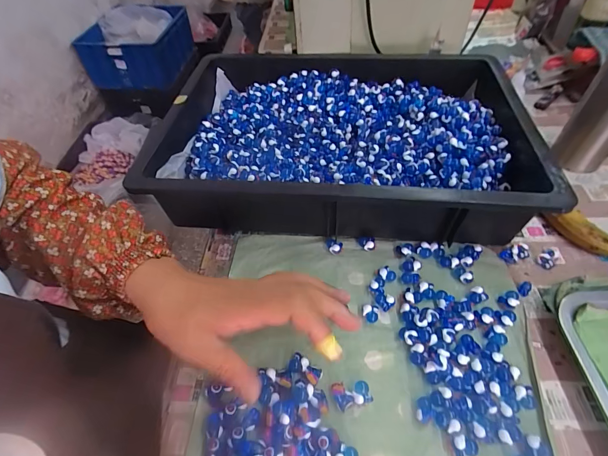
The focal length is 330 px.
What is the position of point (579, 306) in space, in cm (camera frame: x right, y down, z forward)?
(25.6, 7.3, 30.4)

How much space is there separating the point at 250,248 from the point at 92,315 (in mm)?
171

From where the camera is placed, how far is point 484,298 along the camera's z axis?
0.331 metres

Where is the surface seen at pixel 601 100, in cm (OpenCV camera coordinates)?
(35.0, -15.1, 38.5)

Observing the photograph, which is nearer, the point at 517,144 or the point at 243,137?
the point at 517,144

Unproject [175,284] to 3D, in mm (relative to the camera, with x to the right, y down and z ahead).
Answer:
(-106, 46, 270)

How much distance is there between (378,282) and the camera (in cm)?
34.6

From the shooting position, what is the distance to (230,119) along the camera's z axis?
1.658ft

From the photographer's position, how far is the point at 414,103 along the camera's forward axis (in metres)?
0.454

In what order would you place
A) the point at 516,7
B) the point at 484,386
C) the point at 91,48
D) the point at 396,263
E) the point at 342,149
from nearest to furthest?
the point at 484,386 → the point at 396,263 → the point at 342,149 → the point at 516,7 → the point at 91,48

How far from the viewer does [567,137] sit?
43.6 cm

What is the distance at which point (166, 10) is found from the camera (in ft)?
6.041

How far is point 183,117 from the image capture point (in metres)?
0.484

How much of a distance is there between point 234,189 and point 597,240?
391 mm

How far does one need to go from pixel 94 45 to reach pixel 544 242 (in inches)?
79.71

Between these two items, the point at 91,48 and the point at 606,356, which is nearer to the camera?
the point at 606,356

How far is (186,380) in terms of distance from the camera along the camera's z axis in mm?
306

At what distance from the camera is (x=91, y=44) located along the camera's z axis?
161.4 centimetres

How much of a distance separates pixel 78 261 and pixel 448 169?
0.382 meters

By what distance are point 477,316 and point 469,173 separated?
0.530ft

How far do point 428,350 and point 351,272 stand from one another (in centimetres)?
11.1

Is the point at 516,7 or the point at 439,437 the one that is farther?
the point at 516,7

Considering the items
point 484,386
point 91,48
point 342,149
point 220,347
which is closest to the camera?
point 220,347
